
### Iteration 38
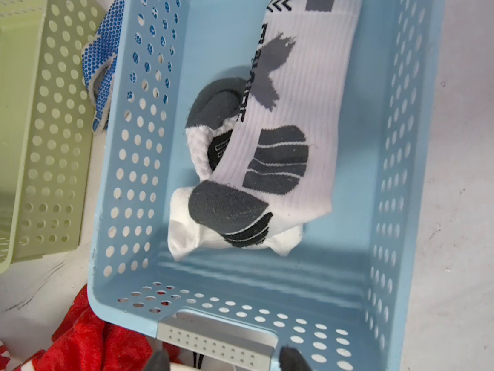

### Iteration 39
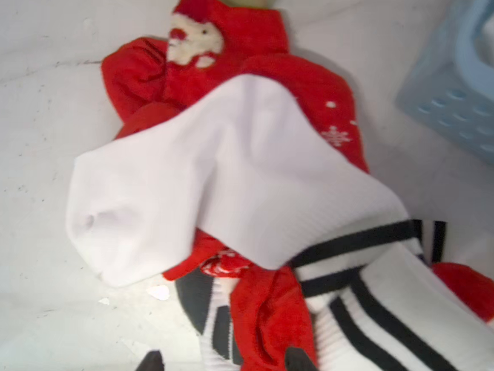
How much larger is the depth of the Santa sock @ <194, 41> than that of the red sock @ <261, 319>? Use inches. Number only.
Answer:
1.0
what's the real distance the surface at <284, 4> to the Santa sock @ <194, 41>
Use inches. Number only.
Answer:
3.0
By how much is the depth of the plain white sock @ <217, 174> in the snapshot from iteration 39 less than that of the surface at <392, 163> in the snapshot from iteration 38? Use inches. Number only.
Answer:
1.7
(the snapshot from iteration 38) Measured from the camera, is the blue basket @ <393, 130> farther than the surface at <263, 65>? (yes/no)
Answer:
no
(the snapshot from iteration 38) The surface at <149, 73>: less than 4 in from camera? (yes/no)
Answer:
no
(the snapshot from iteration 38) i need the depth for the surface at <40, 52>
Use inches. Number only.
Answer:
10.0
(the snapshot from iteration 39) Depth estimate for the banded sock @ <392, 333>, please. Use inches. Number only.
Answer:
6.0
